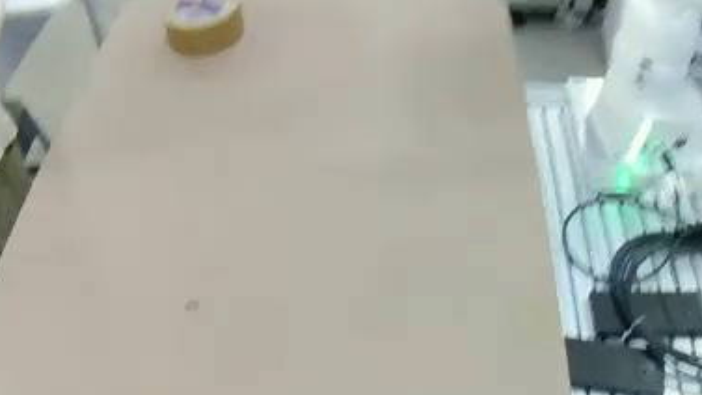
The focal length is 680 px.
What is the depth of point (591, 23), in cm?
240.9
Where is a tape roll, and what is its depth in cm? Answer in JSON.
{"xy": [205, 27], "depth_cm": 85.4}
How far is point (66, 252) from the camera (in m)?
0.693
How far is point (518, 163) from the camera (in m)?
0.747
